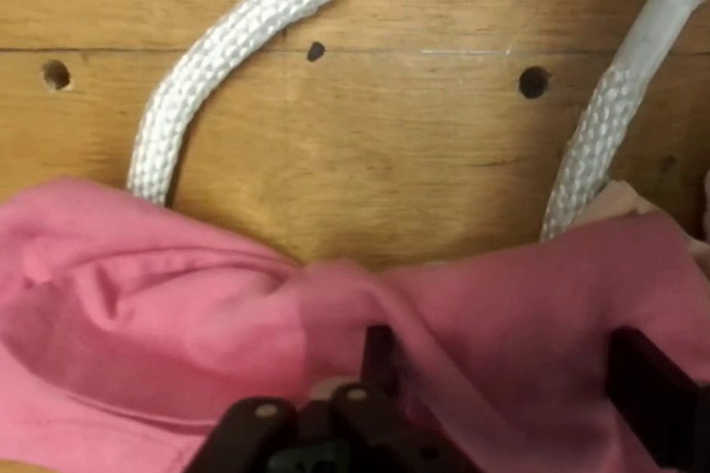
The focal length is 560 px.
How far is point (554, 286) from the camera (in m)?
0.158
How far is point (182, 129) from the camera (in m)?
0.184
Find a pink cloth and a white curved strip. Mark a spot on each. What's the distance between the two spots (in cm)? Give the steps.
Pink cloth: at (126, 319), depth ≈ 17.3 cm
White curved strip: at (621, 89), depth ≈ 16.7 cm
Offset in the image plane ≈ 16.5 cm
Depth offset = 17.3 - 16.7 = 0.6 cm
Straight-line distance = sqrt(offset in the image plane^2 + depth offset^2) = sqrt(16.5^2 + 0.6^2) = 16.5 cm
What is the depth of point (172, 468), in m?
0.171
